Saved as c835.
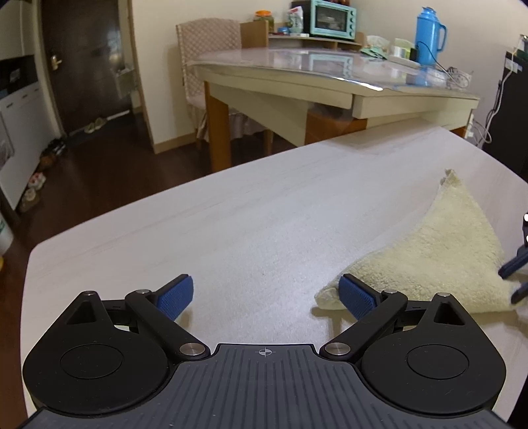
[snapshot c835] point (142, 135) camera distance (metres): 1.981
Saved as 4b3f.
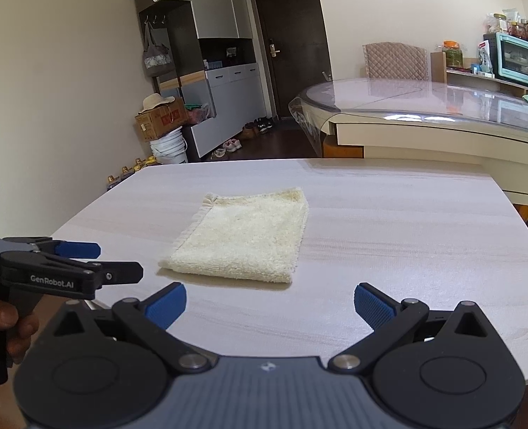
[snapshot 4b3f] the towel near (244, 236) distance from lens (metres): 0.265
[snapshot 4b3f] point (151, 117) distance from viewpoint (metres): 1.854
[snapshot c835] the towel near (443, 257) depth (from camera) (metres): 0.163
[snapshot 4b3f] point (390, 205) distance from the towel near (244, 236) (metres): 0.186
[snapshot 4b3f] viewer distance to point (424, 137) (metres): 0.367
